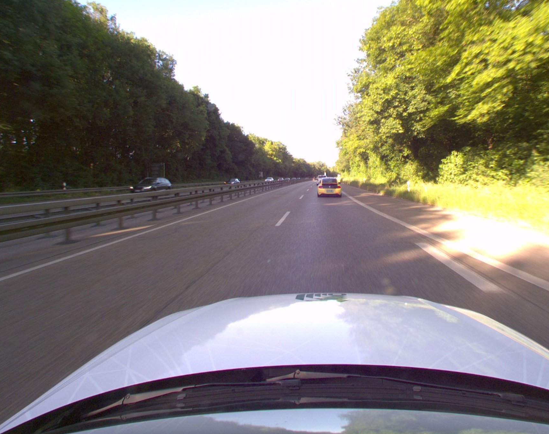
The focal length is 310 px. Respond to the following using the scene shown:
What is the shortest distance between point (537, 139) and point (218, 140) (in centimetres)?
6007

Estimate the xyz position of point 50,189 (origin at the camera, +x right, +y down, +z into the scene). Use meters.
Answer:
(-19.43, -2.61, 30.34)

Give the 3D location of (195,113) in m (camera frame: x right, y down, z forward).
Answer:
(-13.40, -17.69, 53.97)

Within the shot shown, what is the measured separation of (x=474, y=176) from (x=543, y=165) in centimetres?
522

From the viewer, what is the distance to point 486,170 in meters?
15.6

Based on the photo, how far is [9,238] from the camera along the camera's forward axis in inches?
265

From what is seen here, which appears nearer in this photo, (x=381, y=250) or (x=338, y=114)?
(x=381, y=250)

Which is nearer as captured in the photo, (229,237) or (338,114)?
(229,237)

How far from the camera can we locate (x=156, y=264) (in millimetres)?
6057

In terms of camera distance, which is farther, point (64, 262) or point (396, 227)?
point (396, 227)

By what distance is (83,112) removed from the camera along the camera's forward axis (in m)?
27.7

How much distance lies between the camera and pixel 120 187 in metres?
35.0

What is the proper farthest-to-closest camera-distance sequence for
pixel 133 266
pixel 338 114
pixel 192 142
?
pixel 192 142
pixel 338 114
pixel 133 266

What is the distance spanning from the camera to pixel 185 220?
11642mm

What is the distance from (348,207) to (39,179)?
1114 inches

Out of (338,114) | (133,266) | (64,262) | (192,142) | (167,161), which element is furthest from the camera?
(192,142)

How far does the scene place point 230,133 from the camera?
76.8 m

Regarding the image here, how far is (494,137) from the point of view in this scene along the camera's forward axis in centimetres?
1834

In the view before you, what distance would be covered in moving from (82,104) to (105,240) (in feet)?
79.0

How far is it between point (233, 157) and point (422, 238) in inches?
2870

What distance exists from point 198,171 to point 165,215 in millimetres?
50713

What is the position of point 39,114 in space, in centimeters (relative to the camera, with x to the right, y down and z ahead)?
(-1582, -707, 2294)

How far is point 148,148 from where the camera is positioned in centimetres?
4199
